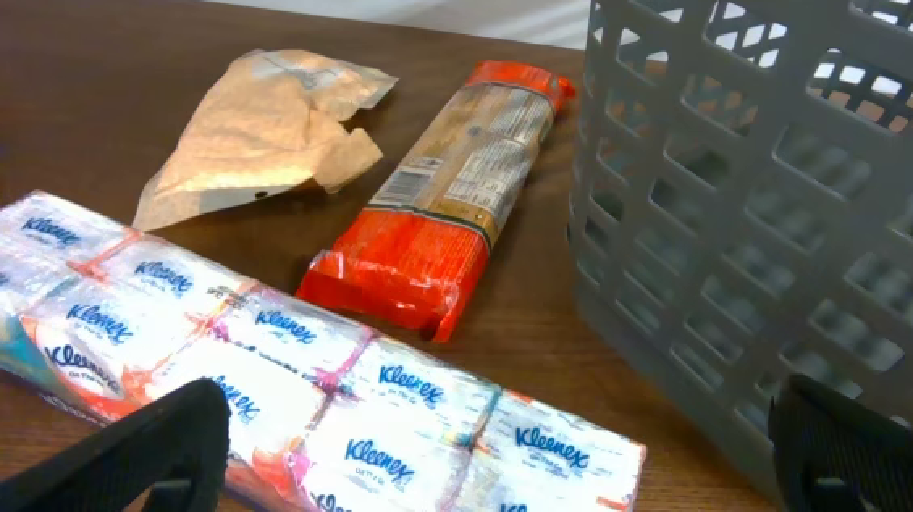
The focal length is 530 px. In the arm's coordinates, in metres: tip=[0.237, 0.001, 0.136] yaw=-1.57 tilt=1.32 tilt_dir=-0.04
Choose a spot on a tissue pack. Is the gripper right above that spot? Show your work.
Tissue pack: at (323, 383)
Going straight down, the gripper lands: below the picture
Gap right in the picture ~ -0.055 m
Gap up in the picture ~ 0.049 m
Picture right, in the arm's axes = (cos(yaw), sin(yaw)) = (cos(-1.57), sin(-1.57)) = (0.001, -1.000)
Picture up, in the arm's axes = (-sin(yaw), cos(yaw)) = (1.000, 0.001)
Move = gap right * picture right + gap up * picture up = -0.055 * (0.001, -1.000) + 0.049 * (1.000, 0.001) = (0.049, 0.055) m
Goal = tip + move = (0.237, 0.001) + (0.049, 0.055) = (0.286, 0.056) m
Distance to move = sqrt(0.049**2 + 0.055**2) = 0.074 m
Lined up (within 0.02 m)? 0.074 >= 0.02, so no
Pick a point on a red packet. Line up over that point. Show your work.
Red packet: at (445, 197)
Going straight down, the gripper lands: below the picture
Gap right in the picture ~ -0.029 m
Gap up in the picture ~ 0.205 m
Picture right, in the arm's axes = (cos(yaw), sin(yaw)) = (cos(-1.57), sin(-1.57)) = (0.001, -1.000)
Picture up, in the arm's axes = (-sin(yaw), cos(yaw)) = (1.000, 0.001)
Move = gap right * picture right + gap up * picture up = -0.029 * (0.001, -1.000) + 0.205 * (1.000, 0.001) = (0.205, 0.029) m
Goal = tip + move = (0.237, 0.001) + (0.205, 0.029) = (0.442, 0.030) m
Distance to move = sqrt(0.205**2 + 0.029**2) = 0.207 m
Already lined up (within 0.02 m)? 0.207 >= 0.02, so no
